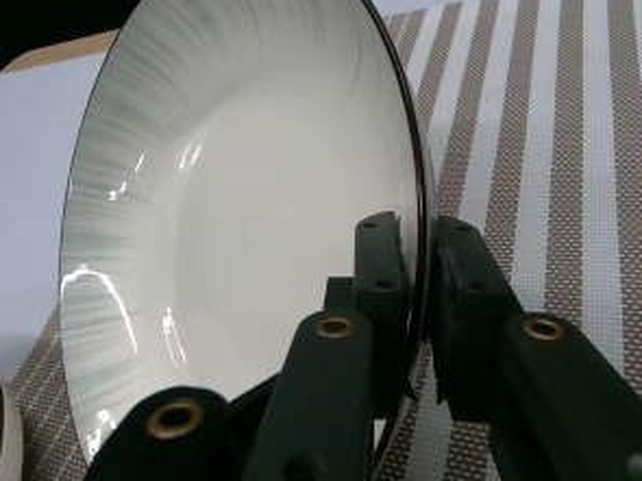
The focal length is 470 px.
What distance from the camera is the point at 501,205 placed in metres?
0.174

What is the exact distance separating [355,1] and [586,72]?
14.5cm

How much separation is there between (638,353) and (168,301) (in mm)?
165

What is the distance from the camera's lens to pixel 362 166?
128 millimetres

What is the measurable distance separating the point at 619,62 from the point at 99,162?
0.225 m

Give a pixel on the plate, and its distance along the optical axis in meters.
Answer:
(238,227), 0.175 meters

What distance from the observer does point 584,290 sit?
0.142 meters

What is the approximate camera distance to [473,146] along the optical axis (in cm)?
20.0

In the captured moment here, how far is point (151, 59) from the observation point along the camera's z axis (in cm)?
17.8

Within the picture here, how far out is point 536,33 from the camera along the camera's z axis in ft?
0.755

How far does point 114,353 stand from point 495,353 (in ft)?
0.532

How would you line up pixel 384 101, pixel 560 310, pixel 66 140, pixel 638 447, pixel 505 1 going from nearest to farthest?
1. pixel 638 447
2. pixel 384 101
3. pixel 560 310
4. pixel 505 1
5. pixel 66 140

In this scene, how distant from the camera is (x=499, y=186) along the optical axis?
0.181 m

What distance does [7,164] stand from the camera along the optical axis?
40.2 cm

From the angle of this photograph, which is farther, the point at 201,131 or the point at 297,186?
the point at 201,131

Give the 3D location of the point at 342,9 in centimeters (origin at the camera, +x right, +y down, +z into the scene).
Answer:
(0.6, -5.7, 11.7)

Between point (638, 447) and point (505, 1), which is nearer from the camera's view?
point (638, 447)

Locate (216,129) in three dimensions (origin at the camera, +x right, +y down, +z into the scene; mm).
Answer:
(-38, -41, 179)
